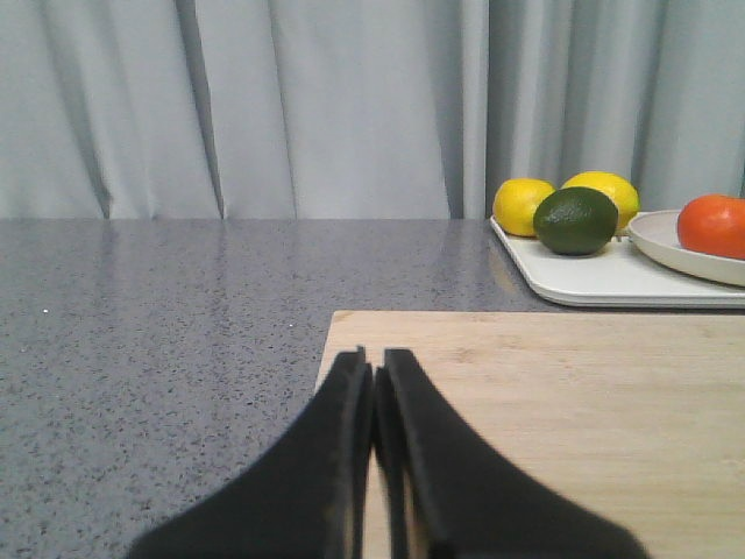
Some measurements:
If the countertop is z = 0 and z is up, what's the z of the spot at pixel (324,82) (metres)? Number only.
0.16

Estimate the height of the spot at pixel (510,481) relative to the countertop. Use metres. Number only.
0.12

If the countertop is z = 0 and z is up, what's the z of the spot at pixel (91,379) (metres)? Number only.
0.00

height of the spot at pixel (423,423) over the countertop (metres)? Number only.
0.12

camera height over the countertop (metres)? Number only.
0.17

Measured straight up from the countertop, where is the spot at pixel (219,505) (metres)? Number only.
0.12

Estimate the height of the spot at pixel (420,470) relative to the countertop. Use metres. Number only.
0.12

